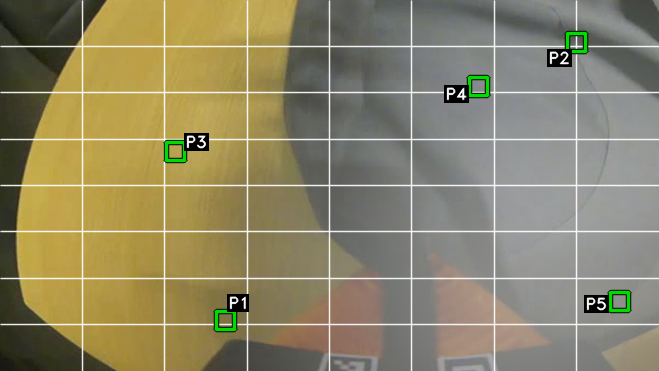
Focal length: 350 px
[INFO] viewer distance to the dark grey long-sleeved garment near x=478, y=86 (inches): 6
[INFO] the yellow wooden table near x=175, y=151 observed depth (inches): 8
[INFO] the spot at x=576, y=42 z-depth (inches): 6
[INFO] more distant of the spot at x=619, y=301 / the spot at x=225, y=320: spot at x=225, y=320
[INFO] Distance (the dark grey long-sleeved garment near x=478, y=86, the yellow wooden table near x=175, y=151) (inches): 7
